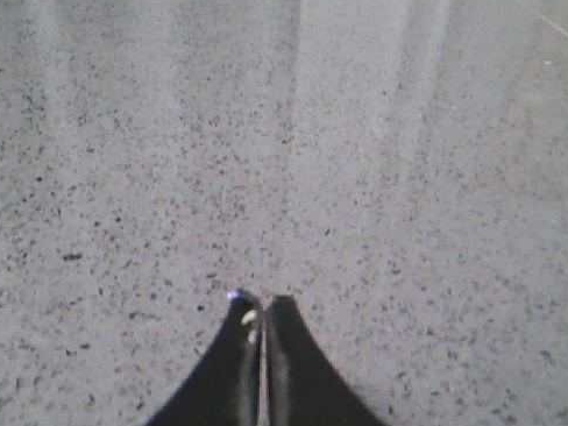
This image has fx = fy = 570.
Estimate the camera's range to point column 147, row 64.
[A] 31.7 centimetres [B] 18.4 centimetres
A
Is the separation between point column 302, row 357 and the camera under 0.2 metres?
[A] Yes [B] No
A
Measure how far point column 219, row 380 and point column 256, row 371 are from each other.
0.6 centimetres
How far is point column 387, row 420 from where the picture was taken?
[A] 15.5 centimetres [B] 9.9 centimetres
A
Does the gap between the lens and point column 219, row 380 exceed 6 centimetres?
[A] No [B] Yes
B
